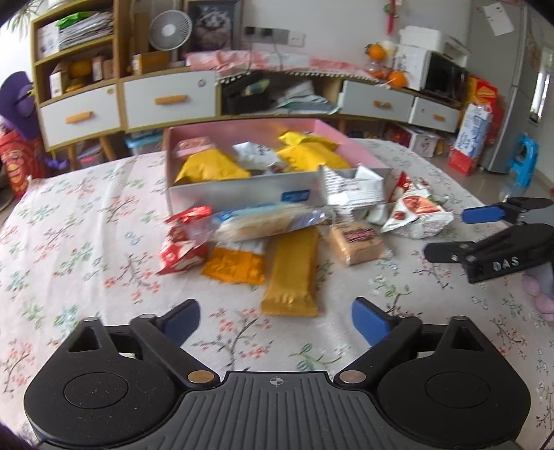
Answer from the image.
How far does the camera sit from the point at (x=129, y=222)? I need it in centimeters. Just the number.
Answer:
24.5
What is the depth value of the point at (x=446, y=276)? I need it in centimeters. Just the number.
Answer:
21.8
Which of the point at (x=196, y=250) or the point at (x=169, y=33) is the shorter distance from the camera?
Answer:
point at (x=196, y=250)
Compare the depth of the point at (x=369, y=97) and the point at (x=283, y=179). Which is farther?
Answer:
point at (x=369, y=97)
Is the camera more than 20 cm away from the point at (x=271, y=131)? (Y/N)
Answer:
Y
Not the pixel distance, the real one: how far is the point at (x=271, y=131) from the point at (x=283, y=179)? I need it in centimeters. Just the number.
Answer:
20.0
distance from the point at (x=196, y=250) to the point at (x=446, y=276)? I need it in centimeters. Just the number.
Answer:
23.3
